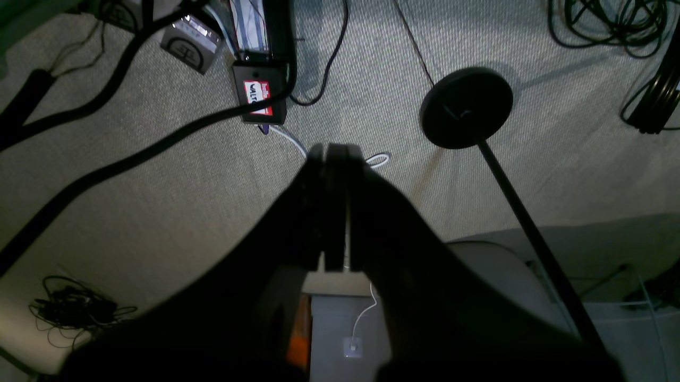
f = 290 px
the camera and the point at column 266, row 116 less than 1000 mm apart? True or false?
true

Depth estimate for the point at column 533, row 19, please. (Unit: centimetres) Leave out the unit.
53.5

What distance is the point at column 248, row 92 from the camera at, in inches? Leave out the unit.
22.0

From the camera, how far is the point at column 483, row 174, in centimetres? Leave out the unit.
81.8

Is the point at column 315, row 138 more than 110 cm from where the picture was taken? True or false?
false

